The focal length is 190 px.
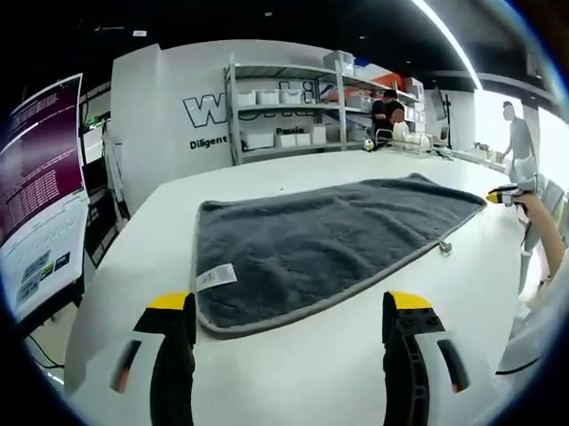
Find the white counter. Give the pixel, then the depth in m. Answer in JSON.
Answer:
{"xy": [293, 373], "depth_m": 0.111}

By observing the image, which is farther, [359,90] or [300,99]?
[359,90]

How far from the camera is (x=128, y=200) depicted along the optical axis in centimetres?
193.3

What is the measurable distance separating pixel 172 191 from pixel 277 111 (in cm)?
246.3

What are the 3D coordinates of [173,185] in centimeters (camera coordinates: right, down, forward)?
(-54.9, -13.3, 78.3)

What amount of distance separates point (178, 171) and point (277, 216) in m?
2.486

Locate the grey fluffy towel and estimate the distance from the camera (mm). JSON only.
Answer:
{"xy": [320, 244], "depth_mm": 265}

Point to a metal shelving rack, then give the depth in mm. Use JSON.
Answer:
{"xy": [284, 106], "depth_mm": 2112}

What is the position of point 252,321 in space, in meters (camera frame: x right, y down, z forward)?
(-0.034, 0.104, 0.156)

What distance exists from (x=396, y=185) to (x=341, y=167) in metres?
0.339

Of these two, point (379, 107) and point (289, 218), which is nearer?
point (289, 218)

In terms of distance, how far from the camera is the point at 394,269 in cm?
20.6

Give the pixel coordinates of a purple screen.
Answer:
[41, 191]

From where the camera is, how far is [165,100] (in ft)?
5.934

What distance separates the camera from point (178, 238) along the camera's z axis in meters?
0.324

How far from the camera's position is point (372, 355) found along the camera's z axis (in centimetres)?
11.4

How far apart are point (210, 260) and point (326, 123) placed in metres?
3.279

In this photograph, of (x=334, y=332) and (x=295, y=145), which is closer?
(x=334, y=332)

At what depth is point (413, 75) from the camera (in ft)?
10.812

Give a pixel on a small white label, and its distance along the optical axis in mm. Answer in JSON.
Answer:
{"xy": [214, 279], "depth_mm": 211}

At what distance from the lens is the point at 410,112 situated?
10.557 ft

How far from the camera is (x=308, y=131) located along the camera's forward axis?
9.336 ft
